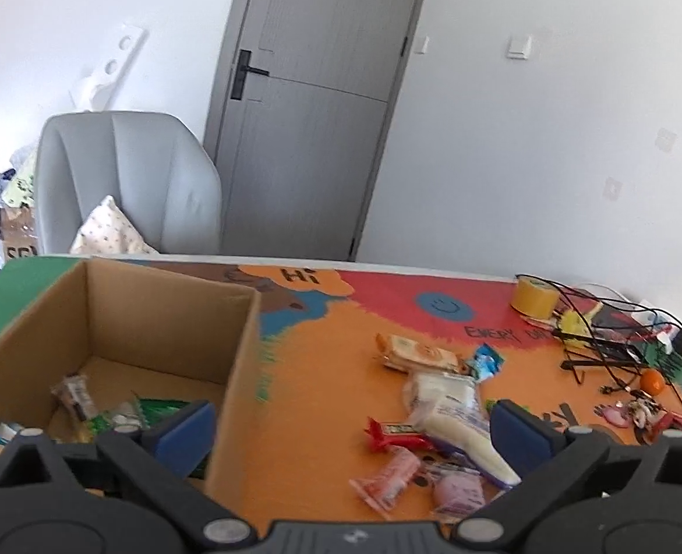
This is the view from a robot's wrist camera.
> The purple packet located at (456, 493) is it farther from camera than the yellow tape roll located at (532, 295)? (Y/N)
N
> Quick check: how far is point (49, 413) from the yellow tape roll located at (532, 295)? Reply in plain English.
68.1 cm
> From where the camera stands, is the red bar located at (395, 431) or the orange biscuit pack located at (419, 350) closer? Reply in plain English.
The red bar is closest.
> How far is the grey armchair located at (127, 181) from me, looking through this camera? Reply in plain English.
I'd estimate 88.2 cm.
> Where along the depth axis is point (49, 413), counting from the camera? Reply in plain English.
26.4 cm from the camera.
> When you look at this photo, can you tell me which of the two, the long white packet located at (453, 426) or point (229, 115), is positioned farther away from the camera that took it? Reply in plain English.
Point (229, 115), it's more distant.
> How far is point (546, 384) from where the picture was taken? Reply in plain English.
It's about 48.9 cm away.
